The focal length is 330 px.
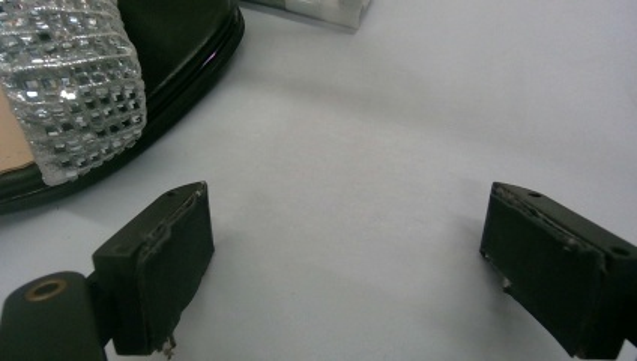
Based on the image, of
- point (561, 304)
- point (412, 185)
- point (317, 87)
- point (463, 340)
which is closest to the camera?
point (561, 304)

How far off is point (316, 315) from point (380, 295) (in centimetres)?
2.0

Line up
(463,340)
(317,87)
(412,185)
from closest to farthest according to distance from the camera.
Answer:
(463,340) → (412,185) → (317,87)

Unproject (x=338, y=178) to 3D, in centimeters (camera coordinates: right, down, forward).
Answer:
(0.7, -0.1, 11.7)

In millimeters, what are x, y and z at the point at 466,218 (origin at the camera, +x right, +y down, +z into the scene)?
(50, 13, 110)

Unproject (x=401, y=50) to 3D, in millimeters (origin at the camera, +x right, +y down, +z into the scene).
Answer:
(38, -59, 148)

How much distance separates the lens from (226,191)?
0.11m

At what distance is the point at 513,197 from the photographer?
3.08 inches

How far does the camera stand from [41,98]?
0.269ft

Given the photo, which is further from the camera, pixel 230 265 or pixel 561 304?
pixel 230 265

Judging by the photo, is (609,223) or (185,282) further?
(609,223)

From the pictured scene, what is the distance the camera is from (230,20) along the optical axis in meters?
0.13

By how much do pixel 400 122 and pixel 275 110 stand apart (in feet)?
0.16

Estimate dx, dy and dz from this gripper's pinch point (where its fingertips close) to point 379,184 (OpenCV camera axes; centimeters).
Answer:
(1.3, -0.5, 0.3)

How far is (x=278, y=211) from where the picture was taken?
0.362 feet

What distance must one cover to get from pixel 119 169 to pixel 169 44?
0.169 feet

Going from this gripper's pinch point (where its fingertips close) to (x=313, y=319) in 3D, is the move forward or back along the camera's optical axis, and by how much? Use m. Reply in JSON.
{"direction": "back", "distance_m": 0.018}

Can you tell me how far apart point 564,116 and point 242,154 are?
0.13 meters

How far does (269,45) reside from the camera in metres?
0.15

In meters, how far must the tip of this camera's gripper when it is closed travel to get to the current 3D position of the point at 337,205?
0.003

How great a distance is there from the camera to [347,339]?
9.2cm

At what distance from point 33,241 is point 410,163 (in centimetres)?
12.9

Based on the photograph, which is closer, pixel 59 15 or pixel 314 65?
pixel 59 15

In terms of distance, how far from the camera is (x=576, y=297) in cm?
6.2

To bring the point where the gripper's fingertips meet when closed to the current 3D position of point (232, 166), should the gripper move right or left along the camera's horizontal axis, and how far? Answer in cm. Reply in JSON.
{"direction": "left", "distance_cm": 4.0}

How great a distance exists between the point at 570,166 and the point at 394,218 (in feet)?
0.23

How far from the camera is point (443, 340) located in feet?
0.30
